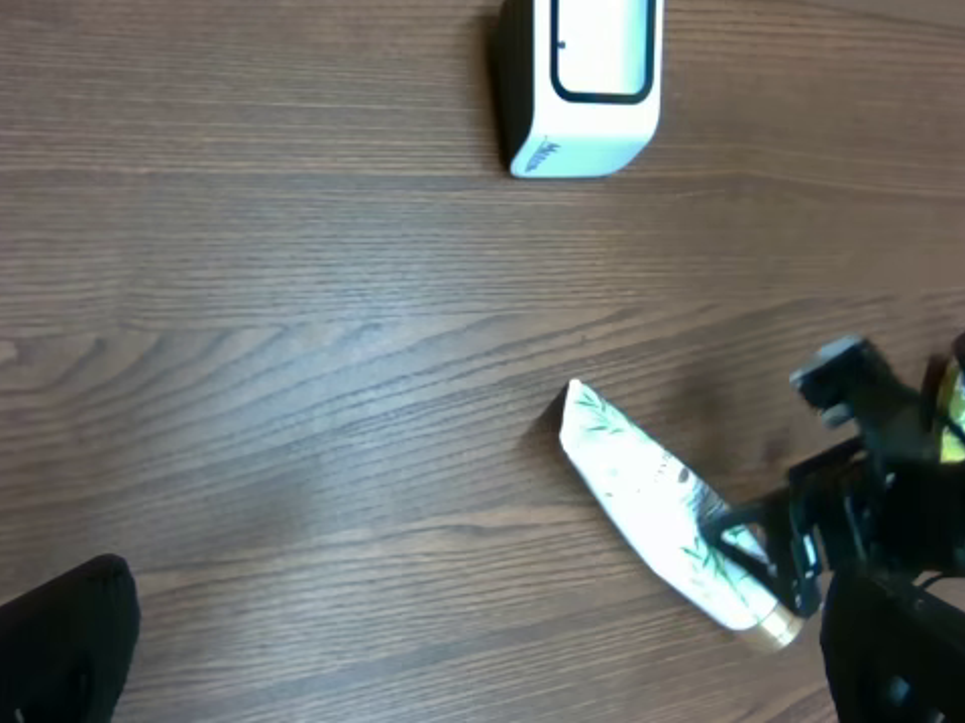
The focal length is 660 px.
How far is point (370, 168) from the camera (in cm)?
39.9
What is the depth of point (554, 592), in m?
0.41
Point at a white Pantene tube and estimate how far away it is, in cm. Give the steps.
Location: (657, 499)
Opposite edges: (636, 548), (709, 487)
Span in the image = √((709 - 636)² + (548 - 487)²) = 95 px
Actual span ≈ 6.1 cm
Depth = focal length · actual span / span in the image = 660 · 6.1 / 95 = 42.4 cm
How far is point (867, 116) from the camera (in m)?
0.57
